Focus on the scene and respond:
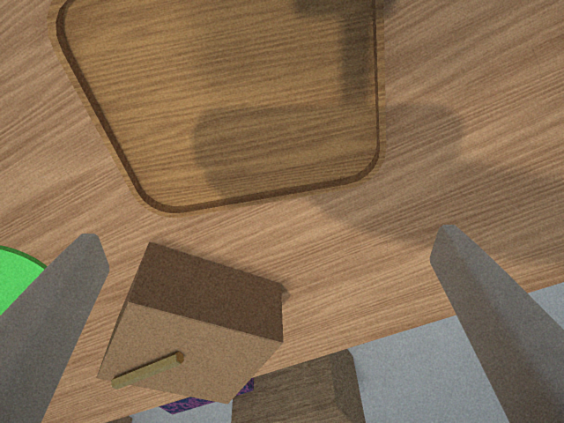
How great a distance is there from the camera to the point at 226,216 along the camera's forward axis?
273 millimetres

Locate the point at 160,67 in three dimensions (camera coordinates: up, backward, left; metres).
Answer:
(0.077, -0.203, 0.064)

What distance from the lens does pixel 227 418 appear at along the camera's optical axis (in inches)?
100.89

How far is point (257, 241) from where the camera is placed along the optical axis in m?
0.289

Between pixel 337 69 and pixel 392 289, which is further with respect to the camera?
pixel 392 289

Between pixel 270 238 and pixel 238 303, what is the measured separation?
0.054 m

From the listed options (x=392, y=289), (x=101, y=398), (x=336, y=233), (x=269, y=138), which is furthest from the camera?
(x=101, y=398)

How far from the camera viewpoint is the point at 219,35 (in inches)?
7.64

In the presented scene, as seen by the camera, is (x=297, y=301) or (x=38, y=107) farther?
(x=297, y=301)

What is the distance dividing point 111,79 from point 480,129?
21.8 centimetres

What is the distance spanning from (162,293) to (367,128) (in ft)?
0.563

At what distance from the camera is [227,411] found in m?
2.505

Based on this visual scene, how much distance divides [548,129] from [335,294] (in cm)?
19.6

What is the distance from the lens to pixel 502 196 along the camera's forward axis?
270 millimetres

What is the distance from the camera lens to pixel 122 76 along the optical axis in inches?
8.08

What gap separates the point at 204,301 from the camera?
0.884ft

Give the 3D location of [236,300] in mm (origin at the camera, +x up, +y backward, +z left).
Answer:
(-66, -284, 34)
